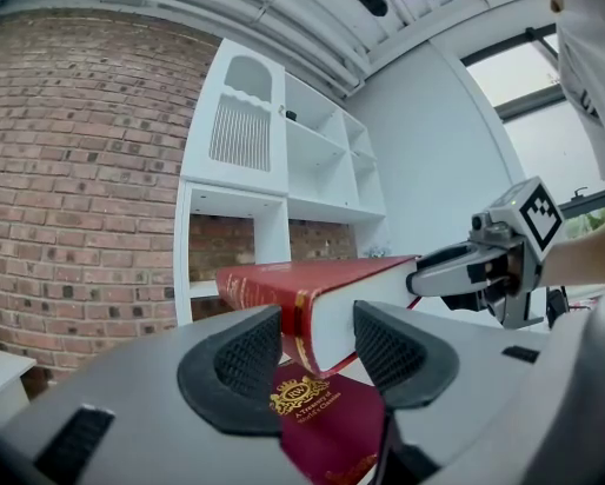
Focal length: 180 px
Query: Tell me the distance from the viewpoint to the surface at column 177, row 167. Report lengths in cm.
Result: around 60.0 cm
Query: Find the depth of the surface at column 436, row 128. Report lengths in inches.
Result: around 33.8 in
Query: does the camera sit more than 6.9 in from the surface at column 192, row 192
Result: yes
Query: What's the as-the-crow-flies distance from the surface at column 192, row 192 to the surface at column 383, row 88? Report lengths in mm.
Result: around 1708 mm
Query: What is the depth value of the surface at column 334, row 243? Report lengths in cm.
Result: around 110.1 cm
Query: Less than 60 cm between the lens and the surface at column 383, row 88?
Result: no
